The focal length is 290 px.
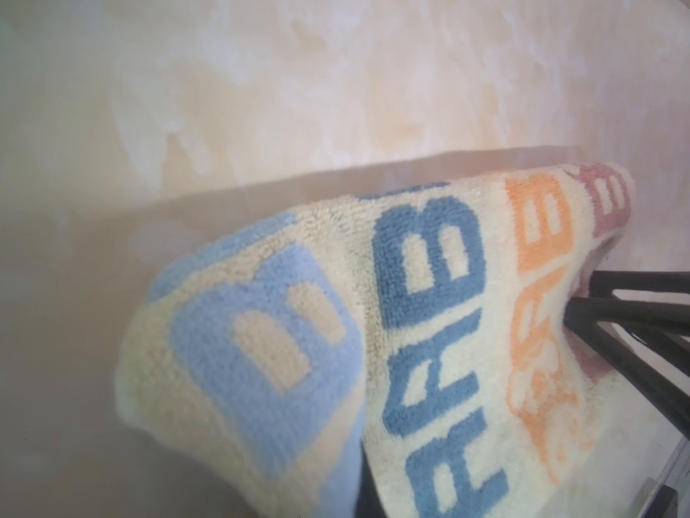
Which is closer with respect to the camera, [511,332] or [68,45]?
[68,45]

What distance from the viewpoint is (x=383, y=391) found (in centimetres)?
9.2

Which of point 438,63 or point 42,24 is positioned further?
point 438,63

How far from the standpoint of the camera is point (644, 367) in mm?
151

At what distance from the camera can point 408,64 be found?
0.366 feet

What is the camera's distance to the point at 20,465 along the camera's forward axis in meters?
0.058

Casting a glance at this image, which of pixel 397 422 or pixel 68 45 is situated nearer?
pixel 68 45

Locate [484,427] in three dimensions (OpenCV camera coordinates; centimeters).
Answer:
(5.7, 6.5, 12.4)

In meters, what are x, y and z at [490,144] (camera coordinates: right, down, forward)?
(0.068, -0.051, 0.143)

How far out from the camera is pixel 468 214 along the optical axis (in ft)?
0.340

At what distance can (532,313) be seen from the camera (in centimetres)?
13.7

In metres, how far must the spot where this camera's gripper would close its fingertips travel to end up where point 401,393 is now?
0.028

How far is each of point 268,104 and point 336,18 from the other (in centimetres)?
3.8

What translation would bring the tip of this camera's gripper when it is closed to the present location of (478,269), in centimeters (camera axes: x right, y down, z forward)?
(5.5, -4.7, 1.5)

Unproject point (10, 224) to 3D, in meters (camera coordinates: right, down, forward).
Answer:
(-0.070, -0.007, 0.055)

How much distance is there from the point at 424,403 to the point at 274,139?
9.6cm

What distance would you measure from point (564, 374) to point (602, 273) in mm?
67

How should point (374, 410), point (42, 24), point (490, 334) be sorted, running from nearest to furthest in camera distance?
point (42, 24), point (374, 410), point (490, 334)

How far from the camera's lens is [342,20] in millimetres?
95

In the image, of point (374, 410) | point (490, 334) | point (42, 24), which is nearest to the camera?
point (42, 24)

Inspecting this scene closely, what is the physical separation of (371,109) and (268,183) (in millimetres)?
46

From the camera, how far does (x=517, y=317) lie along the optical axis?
129 mm

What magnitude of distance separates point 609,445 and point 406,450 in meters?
0.259

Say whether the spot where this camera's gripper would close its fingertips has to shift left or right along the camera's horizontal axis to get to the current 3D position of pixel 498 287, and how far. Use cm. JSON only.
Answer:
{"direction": "right", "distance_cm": 6.7}

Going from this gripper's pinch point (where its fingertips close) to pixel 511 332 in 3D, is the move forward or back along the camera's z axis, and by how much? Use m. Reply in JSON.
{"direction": "forward", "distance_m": 0.034}

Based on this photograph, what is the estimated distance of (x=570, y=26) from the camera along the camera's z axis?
0.177m

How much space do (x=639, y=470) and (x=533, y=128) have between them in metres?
0.346
